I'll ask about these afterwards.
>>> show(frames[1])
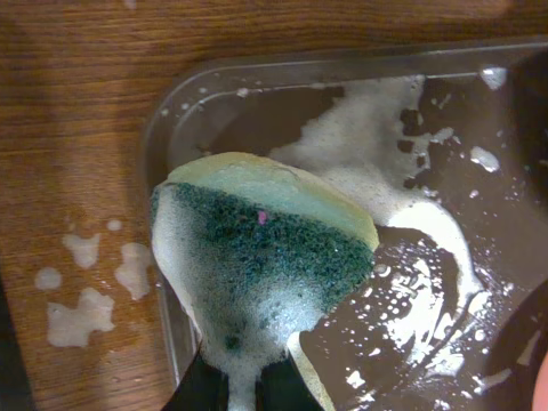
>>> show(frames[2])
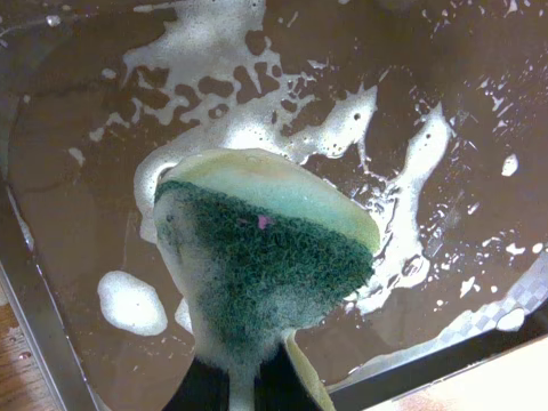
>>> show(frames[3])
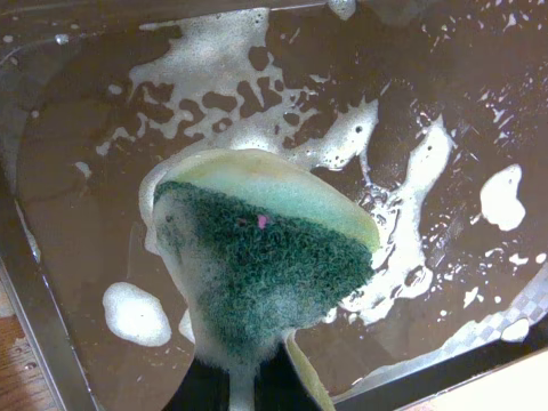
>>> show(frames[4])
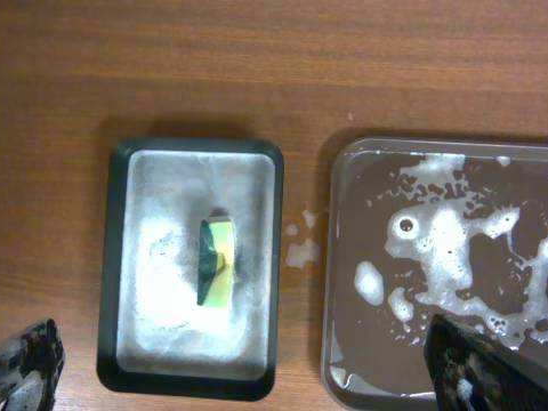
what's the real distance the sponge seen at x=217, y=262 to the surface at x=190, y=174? 11.1 centimeters
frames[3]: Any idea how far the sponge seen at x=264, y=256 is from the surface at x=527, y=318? 35.2 centimeters
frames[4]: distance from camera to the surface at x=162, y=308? 41.2 centimeters
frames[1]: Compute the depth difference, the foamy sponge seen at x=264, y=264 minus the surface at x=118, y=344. -13.2 centimeters
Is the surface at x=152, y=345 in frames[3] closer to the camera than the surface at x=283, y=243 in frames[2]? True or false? false
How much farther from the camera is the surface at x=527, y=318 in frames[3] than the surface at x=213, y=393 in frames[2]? 27.5 centimeters
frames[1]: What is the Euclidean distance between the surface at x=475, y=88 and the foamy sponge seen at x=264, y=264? 19.6 centimeters
